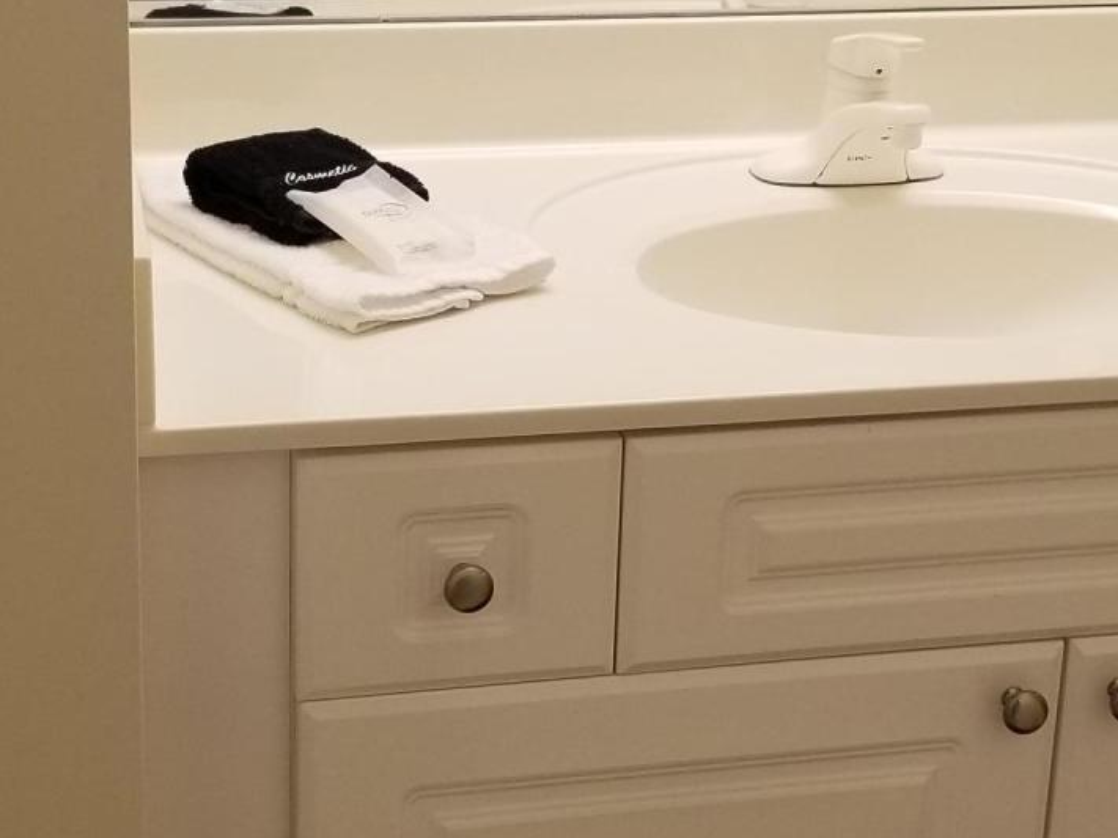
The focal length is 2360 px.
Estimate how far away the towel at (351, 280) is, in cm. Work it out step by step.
Edge pixels: (143, 210), (548, 280)
Physical size: about 27.3 cm
Size in the image = sqrt((548 - 143)^2 + (280 - 210)^2) = 411 px
Depth = focal length * physical size / size in the image = 2360 * 27.3 / 411 = 156.8 cm
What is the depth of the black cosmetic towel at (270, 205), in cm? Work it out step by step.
Edge pixels: (188, 199), (420, 179)
Physical size: about 15.5 cm
Size in the image = sqrt((420 - 188)^2 + (199 - 179)^2) = 233 px
Depth = focal length * physical size / size in the image = 2360 * 15.5 / 233 = 157.0 cm
